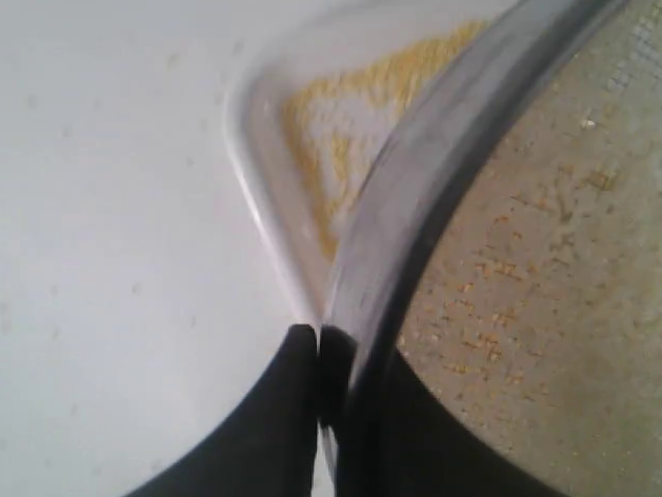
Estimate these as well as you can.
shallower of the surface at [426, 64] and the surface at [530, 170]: surface at [530, 170]
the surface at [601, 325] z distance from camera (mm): 137
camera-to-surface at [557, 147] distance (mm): 120
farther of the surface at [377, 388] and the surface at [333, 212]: surface at [333, 212]
